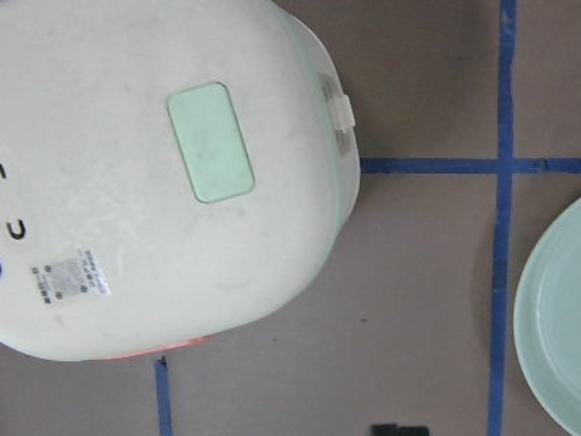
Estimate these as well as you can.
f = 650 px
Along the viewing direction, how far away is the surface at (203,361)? Approx. 0.498 metres
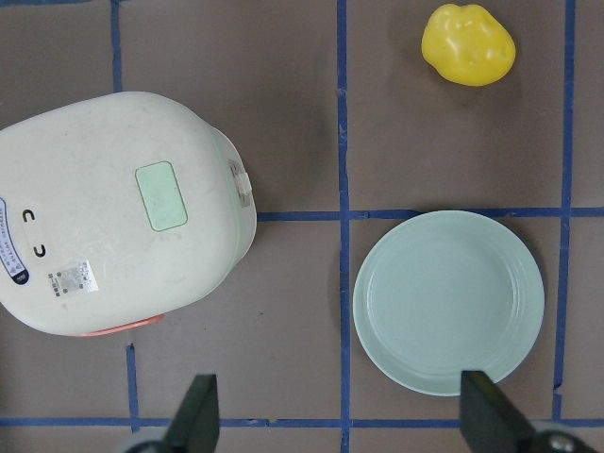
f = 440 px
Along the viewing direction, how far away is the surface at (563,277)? Approx. 0.485 metres
